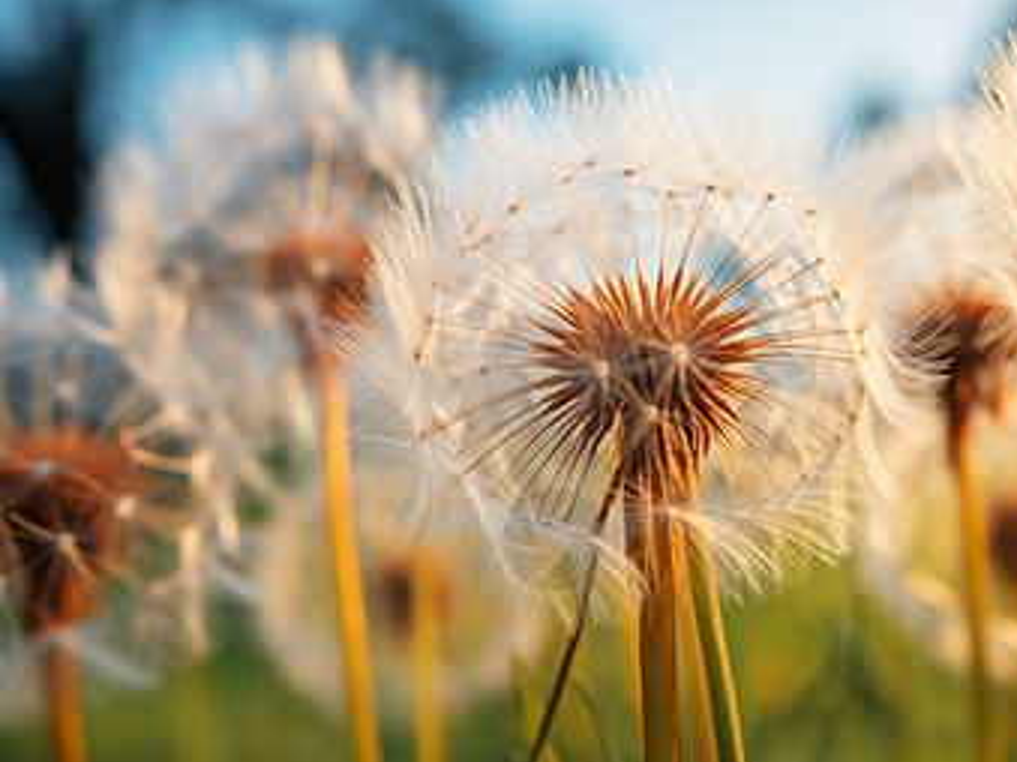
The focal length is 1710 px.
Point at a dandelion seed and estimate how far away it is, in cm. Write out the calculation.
Position in the image: (619, 334)
Edge pixels: (409, 196), (841, 502)
Size in the image = √((841 − 409)² + (502 − 196)²) = 529 px
Real size ≈ 4.5 cm
Depth = focal length × real size / size in the image = 1710 × 4.5 / 529 = 14.5 cm
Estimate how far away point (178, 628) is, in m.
0.184
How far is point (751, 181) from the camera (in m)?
0.143
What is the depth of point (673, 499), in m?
0.137
